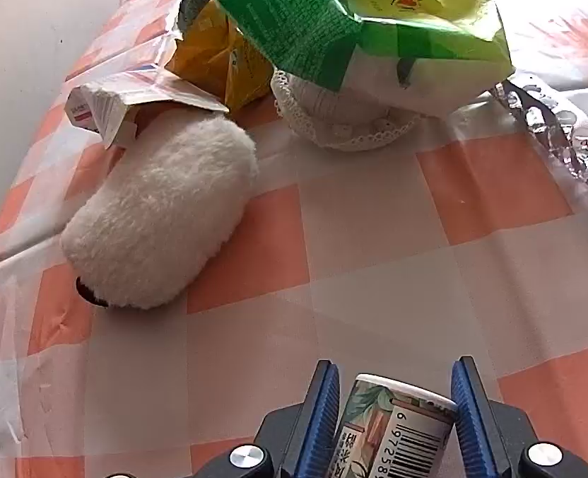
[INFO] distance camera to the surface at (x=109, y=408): 16.9 centimeters.
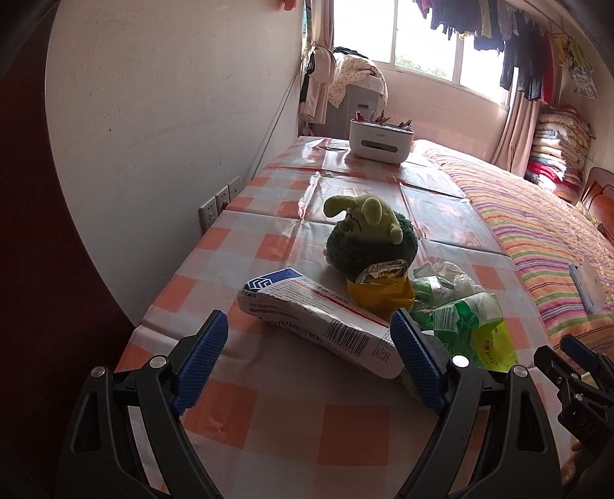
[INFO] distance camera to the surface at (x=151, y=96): 31.9 centimeters.
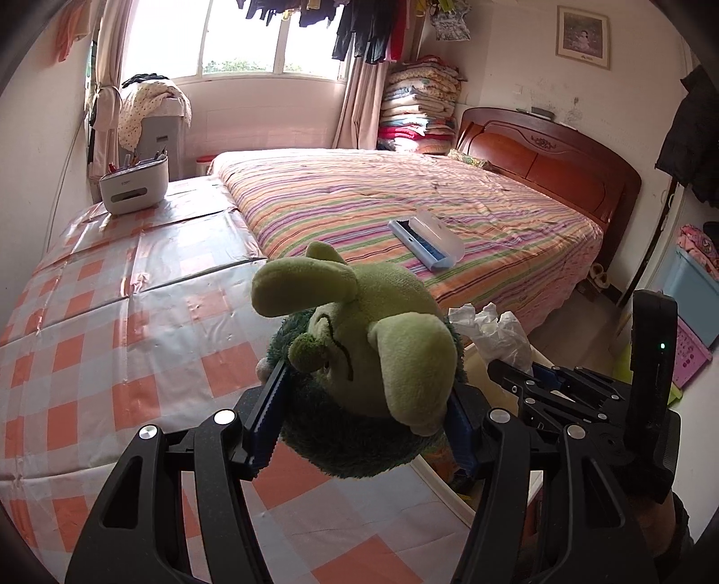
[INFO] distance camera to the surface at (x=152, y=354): 23.5 centimeters.
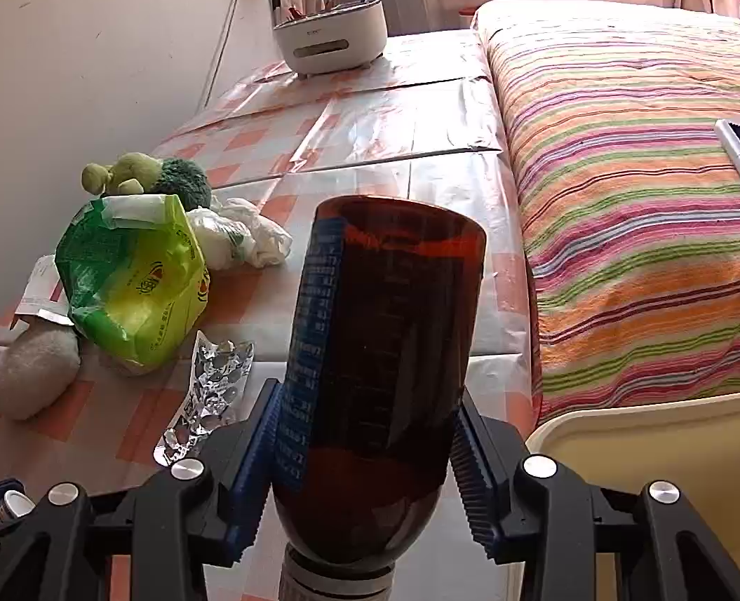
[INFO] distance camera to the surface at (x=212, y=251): 28.4 centimeters.
